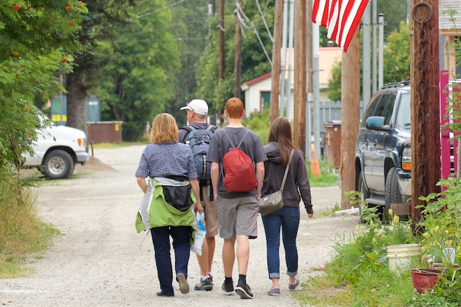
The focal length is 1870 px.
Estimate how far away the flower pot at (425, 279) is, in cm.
1587.5
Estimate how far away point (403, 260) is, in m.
17.937
